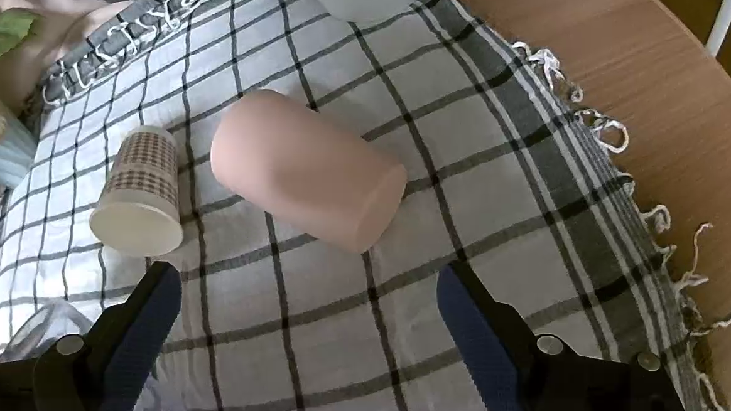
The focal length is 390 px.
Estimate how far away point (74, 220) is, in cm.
35.8
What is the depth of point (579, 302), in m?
0.163
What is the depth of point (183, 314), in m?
0.254
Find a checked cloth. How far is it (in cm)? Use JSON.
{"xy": [314, 363], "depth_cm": 20.5}
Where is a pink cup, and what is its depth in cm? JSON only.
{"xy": [276, 151], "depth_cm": 21.4}
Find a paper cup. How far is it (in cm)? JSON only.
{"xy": [137, 216], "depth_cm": 25.2}
